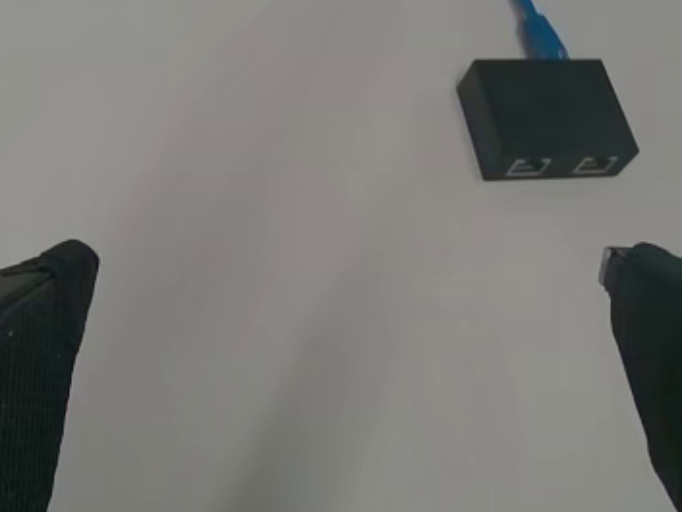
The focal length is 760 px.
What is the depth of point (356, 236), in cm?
24.4
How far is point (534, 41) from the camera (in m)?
0.293
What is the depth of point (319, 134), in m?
0.262
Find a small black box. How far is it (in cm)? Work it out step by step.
Pixel: (545, 120)
Edges: (467, 121), (623, 116)
Size in the image = √((623 - 467)² + (121 - 116)²) = 156 px
Physical size ≈ 5.5 cm
Depth = focal length × physical size / size in the image = 760 × 5.5 / 156 = 26.8 cm
